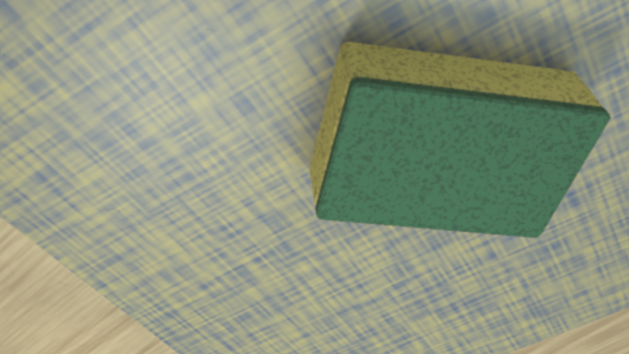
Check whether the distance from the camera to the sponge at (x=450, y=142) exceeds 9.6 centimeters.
yes
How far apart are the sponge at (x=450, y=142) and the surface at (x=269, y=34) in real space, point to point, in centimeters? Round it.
Around 8 centimeters, point to point.
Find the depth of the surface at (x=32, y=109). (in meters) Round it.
It's roughly 0.25 meters from the lens.
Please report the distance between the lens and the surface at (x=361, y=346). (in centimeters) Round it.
Around 37 centimeters.
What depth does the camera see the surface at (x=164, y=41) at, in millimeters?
Around 238 millimeters.
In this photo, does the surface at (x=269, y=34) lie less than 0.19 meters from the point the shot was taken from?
no
